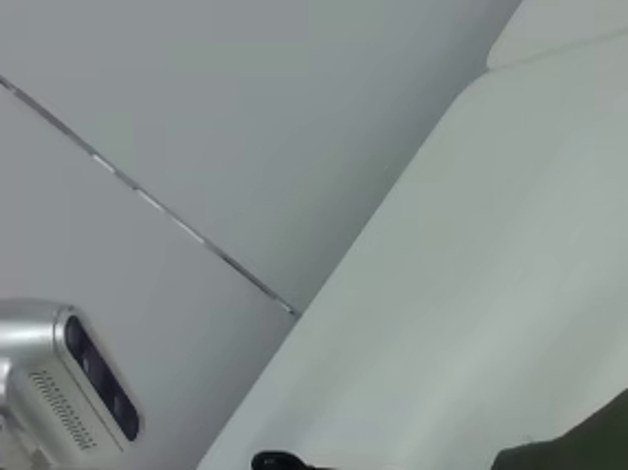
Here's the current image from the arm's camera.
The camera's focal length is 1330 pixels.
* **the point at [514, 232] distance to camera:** 70.7cm
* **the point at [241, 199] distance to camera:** 96.3cm
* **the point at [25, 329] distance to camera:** 57.6cm
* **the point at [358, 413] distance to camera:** 72.4cm
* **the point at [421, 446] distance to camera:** 63.1cm
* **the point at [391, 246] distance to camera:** 85.5cm
